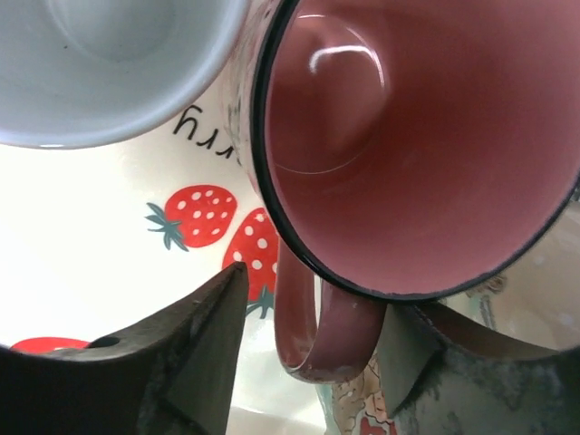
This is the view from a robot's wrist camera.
What depth does the camera see pixel (475, 64) at?

10.2 centimetres from the camera.

Give me the depth of pixel (13, 285).

It's 18.7 centimetres away.

Which is closest to the camera between pixel (143, 65) and pixel (130, 318)?

Pixel (143, 65) is nearer.

Given 11 centimetres, is pixel (167, 299) nearer the camera than that?

no

Which of these two is further from the camera: pixel (102, 178), pixel (511, 295)?

Probably pixel (102, 178).

